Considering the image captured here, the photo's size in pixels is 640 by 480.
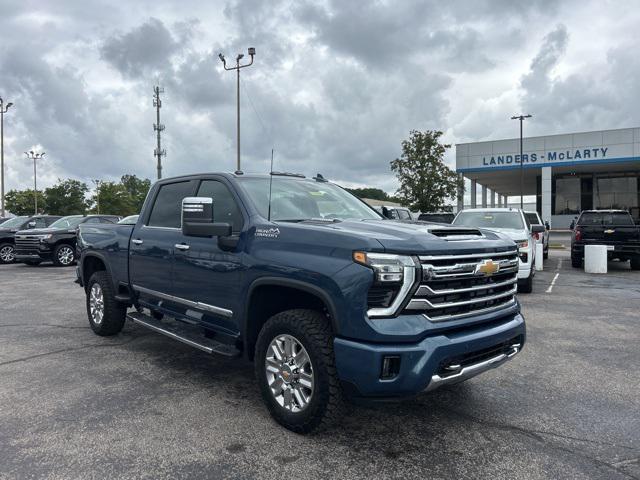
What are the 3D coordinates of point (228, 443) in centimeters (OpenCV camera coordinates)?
(-61, 137, 338)

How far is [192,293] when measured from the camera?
4.48 m

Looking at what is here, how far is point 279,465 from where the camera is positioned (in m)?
3.08

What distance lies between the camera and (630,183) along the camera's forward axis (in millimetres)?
44062

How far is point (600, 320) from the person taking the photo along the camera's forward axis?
744cm

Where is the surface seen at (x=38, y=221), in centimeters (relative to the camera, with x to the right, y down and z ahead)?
(-1017, -67, 1822)

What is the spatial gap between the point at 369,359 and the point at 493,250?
52.6 inches

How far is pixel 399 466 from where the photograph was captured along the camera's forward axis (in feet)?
10.1

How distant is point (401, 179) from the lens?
35.5 m

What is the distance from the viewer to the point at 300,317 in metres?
3.45

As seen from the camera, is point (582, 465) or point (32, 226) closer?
point (582, 465)

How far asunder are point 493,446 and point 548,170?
40250 mm

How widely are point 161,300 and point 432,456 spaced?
3038mm

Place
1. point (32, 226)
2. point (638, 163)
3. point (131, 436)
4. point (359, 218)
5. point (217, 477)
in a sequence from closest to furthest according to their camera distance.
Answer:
point (217, 477) < point (131, 436) < point (359, 218) < point (32, 226) < point (638, 163)

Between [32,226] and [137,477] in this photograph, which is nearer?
[137,477]

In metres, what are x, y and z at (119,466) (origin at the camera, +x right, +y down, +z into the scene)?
(-1.23, 1.38, 3.08)

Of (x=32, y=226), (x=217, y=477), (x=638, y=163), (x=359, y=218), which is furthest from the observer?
(x=638, y=163)

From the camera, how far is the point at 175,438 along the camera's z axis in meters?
3.46

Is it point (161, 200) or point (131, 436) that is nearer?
point (131, 436)

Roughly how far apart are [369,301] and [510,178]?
4827 centimetres

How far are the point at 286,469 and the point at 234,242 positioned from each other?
1721 millimetres

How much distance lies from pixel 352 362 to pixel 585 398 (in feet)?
7.95

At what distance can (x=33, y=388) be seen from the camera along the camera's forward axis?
4477mm
